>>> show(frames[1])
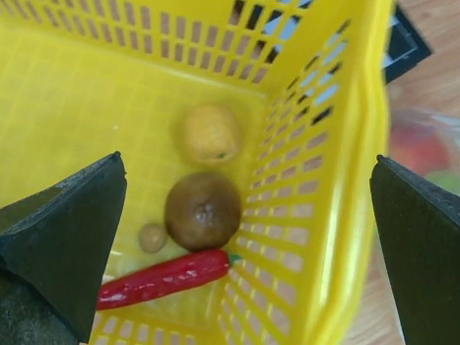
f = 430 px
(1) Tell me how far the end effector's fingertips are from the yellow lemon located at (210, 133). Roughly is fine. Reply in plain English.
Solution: 251 millimeters from the fingertips.
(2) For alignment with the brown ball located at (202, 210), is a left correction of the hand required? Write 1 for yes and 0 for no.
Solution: 1
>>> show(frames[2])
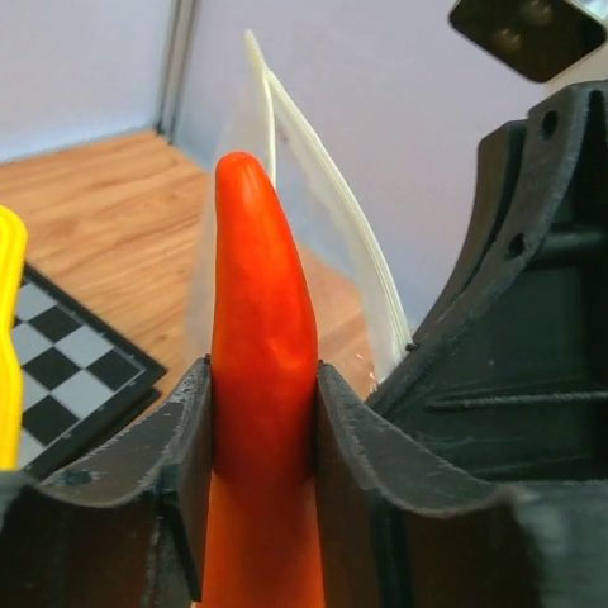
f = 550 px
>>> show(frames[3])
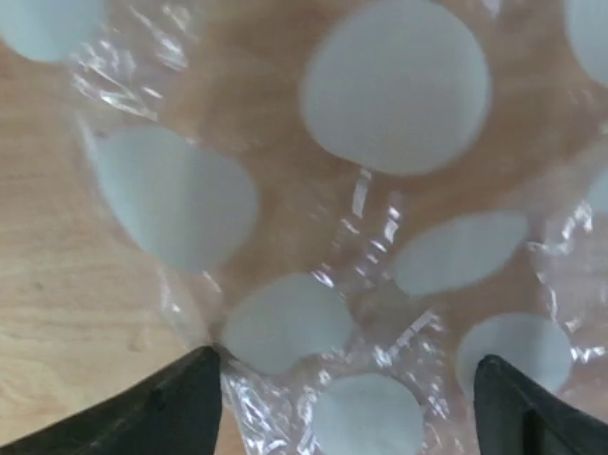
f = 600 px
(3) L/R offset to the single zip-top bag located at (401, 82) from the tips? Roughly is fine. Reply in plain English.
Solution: Roughly 12 millimeters to the right.
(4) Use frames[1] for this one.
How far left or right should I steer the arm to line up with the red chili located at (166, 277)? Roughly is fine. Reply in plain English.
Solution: Probably 77 millimeters to the left.
